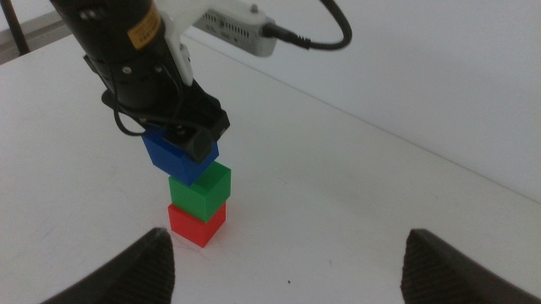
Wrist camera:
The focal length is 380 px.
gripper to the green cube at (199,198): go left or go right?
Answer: The answer is left.
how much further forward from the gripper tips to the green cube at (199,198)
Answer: Approximately 11.0 in.
